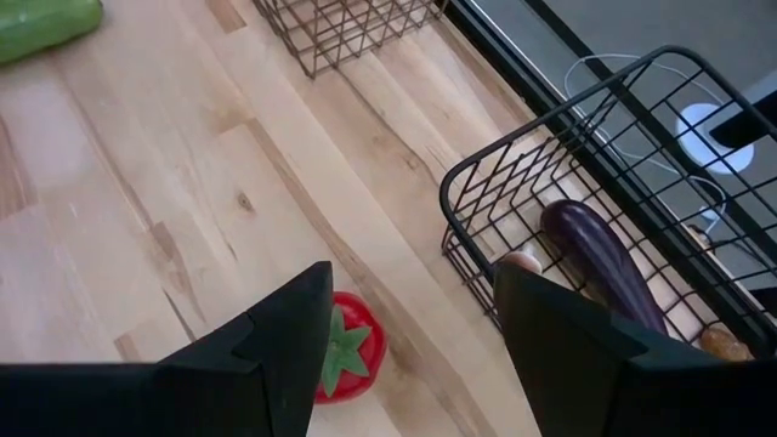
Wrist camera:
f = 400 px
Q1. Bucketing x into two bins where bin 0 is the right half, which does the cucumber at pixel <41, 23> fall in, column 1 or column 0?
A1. column 1

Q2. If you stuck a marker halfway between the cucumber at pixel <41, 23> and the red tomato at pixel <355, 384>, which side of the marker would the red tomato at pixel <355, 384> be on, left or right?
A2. right

